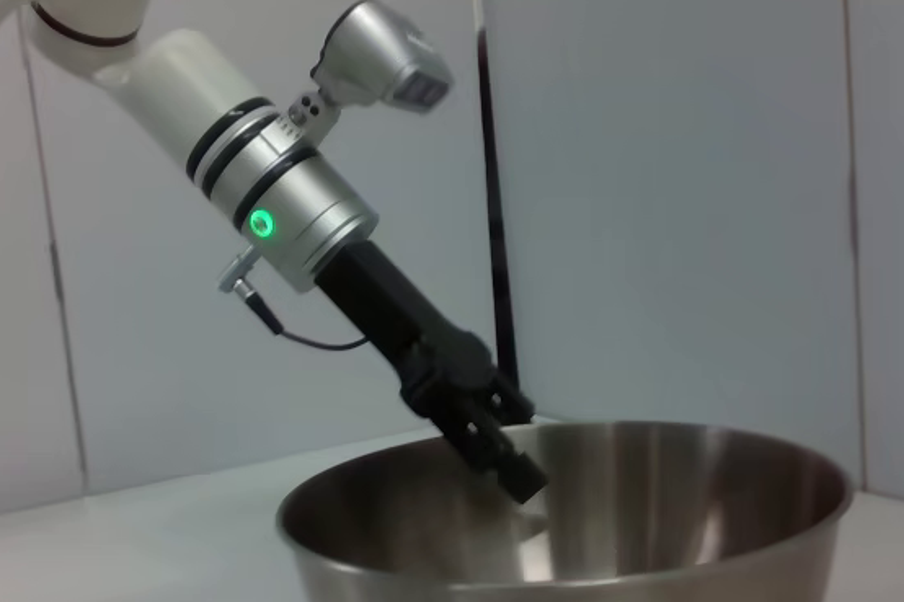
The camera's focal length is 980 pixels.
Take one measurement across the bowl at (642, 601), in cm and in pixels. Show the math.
True size: about 17.1 cm
Opposite edges: (302, 579), (826, 579)
Size in the image = 826 - 302 = 524 px
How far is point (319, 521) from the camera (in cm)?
42.3
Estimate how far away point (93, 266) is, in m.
0.79
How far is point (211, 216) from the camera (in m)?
0.82
